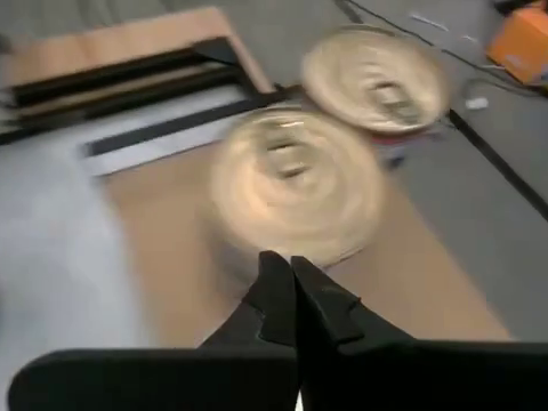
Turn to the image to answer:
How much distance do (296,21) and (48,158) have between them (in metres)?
1.631

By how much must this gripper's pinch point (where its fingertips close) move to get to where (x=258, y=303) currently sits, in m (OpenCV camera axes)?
(-0.007, 0.001, -0.035)

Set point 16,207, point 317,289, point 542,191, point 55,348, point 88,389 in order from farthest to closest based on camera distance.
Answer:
1. point 542,191
2. point 16,207
3. point 55,348
4. point 317,289
5. point 88,389

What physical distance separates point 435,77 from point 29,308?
1.255ft

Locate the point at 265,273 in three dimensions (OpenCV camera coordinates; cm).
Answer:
(-0.2, 1.7, 9.1)

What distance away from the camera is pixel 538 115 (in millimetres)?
1723

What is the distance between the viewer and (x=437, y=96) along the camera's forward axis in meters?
0.216

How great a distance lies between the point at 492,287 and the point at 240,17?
150.9 centimetres

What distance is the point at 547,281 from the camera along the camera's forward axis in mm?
1277

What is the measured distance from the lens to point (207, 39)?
0.539m

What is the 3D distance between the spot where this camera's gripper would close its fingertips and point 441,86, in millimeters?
170

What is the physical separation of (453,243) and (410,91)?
1224mm

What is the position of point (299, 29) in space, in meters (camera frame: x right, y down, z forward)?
(0.117, -0.827, 1.741)

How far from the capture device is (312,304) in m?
0.076

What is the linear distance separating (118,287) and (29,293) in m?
0.082

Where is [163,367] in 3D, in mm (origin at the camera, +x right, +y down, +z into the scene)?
(-11, 15, 34)

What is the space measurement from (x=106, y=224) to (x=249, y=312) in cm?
35.8

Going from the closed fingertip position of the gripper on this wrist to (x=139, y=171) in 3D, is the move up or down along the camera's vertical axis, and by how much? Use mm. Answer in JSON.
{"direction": "up", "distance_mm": 46}

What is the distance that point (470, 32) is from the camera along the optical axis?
2.007 meters

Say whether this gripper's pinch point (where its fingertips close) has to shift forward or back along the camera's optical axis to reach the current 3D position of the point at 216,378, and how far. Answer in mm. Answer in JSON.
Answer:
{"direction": "back", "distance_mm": 74}

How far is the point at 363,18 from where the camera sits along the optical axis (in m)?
1.859

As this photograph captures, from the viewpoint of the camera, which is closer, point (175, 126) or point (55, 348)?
point (55, 348)

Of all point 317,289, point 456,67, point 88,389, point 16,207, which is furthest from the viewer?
point 456,67

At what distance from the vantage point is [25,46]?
492 millimetres

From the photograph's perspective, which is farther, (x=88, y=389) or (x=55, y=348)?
(x=55, y=348)

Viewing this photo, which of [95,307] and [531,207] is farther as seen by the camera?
[531,207]

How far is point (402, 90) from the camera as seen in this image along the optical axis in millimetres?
216
